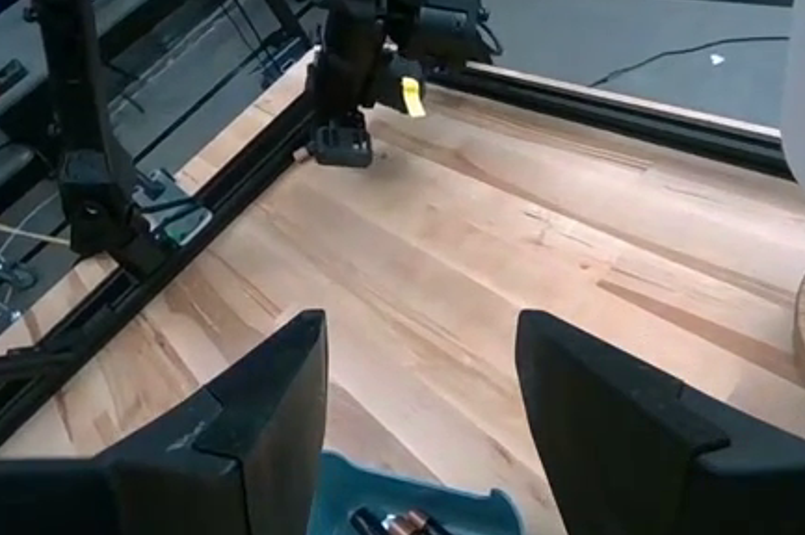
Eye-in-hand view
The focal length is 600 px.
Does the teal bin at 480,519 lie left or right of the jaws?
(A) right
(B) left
(A) right
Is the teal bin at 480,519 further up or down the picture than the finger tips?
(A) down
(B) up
(A) down
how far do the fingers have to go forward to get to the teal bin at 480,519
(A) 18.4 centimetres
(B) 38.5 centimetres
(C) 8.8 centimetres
(A) 18.4 centimetres
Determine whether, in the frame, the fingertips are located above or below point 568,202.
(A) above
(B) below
(B) below
